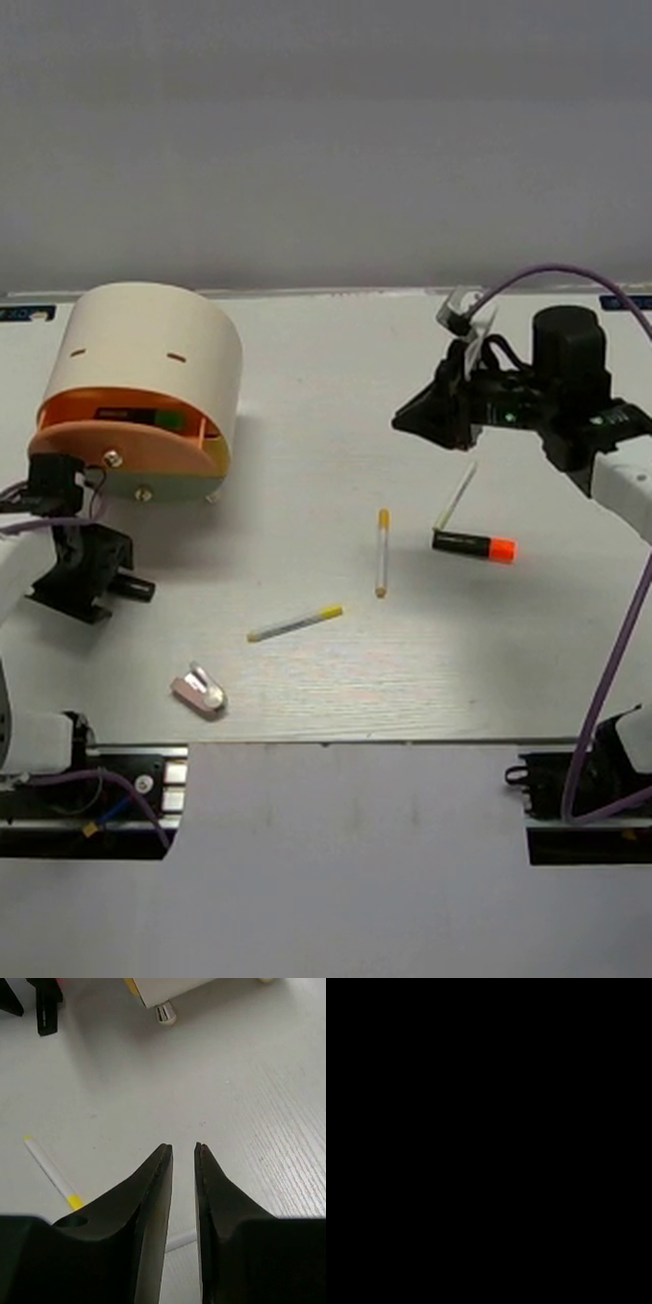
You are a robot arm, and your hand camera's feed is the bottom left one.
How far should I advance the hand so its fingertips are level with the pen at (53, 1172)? 0.118 m.
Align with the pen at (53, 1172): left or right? Left.
